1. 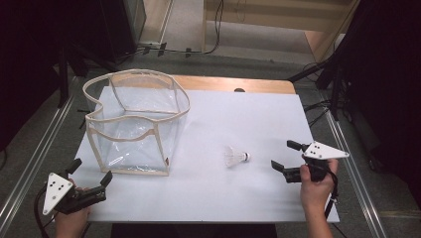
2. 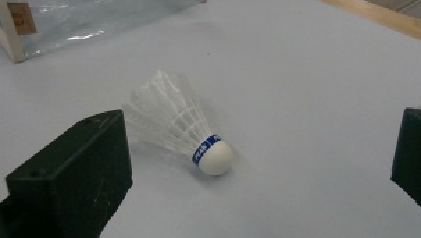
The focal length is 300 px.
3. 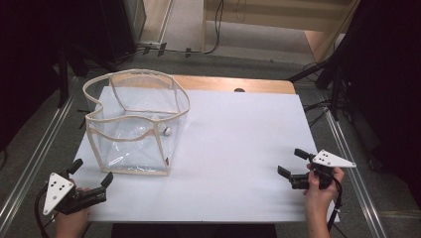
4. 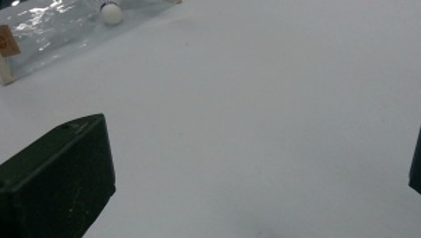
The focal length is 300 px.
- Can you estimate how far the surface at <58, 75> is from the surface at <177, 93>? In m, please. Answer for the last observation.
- 0.156 m
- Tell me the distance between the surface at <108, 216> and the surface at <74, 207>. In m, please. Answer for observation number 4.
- 0.131 m
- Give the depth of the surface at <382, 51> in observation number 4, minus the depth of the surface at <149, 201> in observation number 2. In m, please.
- 0.053 m
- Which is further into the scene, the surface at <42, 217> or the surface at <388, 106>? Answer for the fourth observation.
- the surface at <388, 106>
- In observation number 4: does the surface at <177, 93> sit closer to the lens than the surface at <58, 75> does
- yep
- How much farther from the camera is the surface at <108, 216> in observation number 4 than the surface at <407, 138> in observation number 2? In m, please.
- 0.110 m
